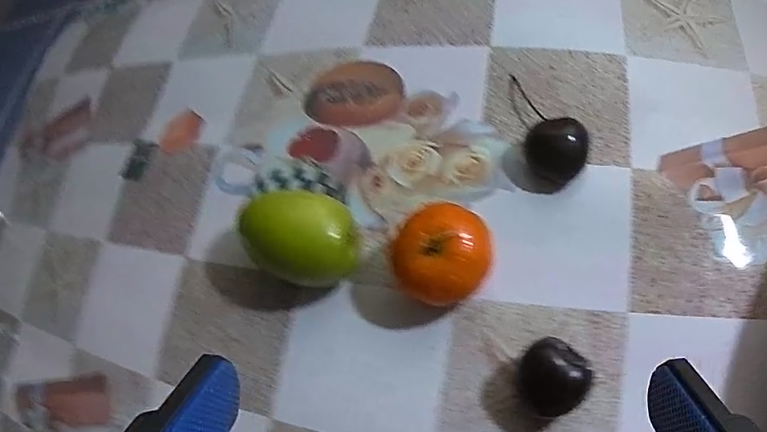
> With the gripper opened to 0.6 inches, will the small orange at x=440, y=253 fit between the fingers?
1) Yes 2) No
2)
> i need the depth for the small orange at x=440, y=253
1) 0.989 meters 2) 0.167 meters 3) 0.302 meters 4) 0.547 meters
2)
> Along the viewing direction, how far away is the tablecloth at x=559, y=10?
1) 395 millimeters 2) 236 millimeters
2)
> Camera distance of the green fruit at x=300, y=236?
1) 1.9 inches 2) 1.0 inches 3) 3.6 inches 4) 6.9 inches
4)
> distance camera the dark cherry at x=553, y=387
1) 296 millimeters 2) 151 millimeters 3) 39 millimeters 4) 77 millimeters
2)
